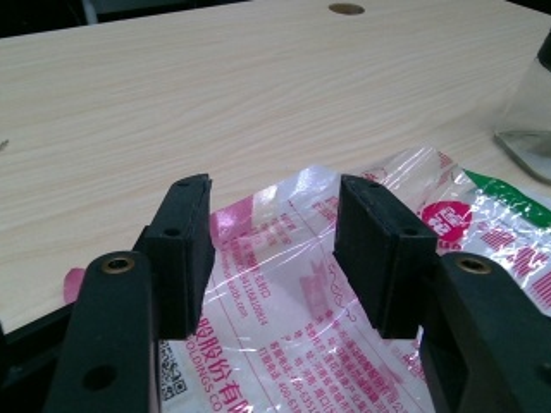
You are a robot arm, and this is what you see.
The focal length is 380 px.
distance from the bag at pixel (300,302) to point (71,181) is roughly 18.3 cm
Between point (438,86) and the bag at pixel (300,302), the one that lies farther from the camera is point (438,86).
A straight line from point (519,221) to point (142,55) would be 36.4 cm long.
